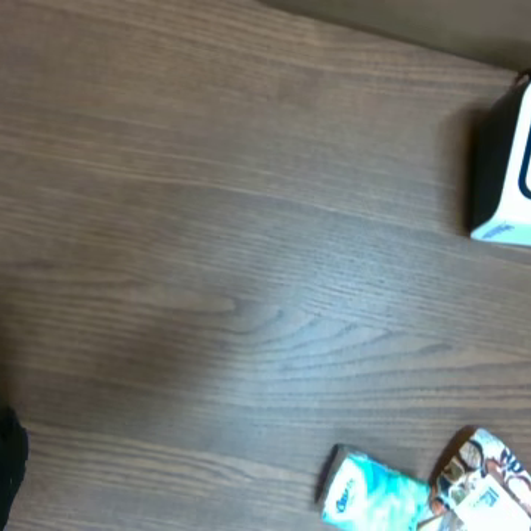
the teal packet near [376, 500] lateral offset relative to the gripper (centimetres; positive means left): -8
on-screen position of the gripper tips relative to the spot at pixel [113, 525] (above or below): above
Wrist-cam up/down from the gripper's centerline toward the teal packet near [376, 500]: down
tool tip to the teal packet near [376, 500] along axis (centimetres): 18
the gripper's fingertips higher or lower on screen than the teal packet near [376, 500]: higher
